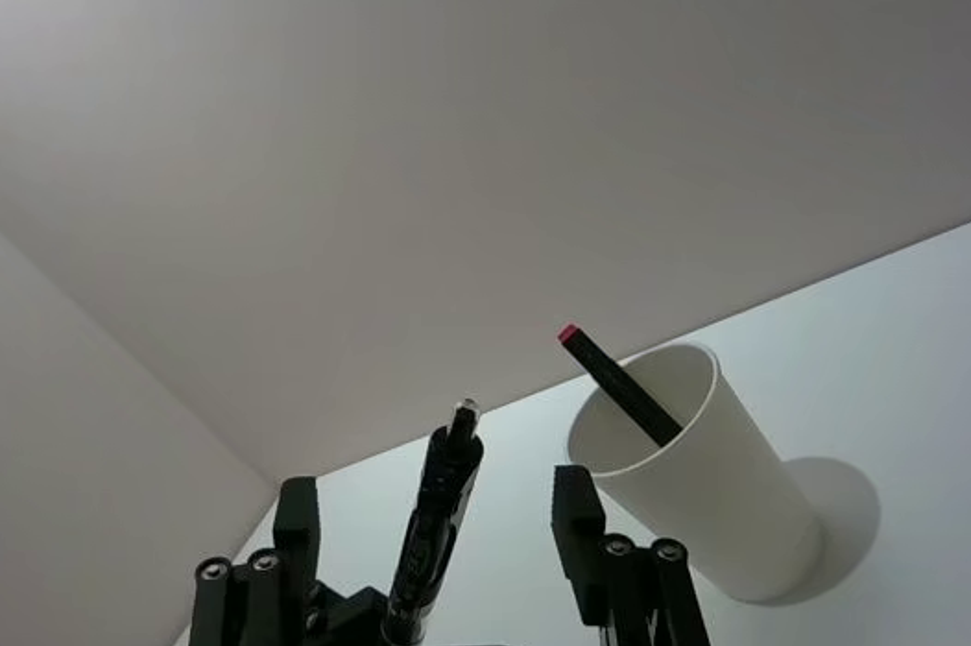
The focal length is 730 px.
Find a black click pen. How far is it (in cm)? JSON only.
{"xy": [455, 449], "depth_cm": 14.1}
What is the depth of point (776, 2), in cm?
42.3
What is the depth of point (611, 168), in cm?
53.2
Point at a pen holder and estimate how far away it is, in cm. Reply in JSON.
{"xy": [719, 491], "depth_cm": 32.2}
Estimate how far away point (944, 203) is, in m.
0.45
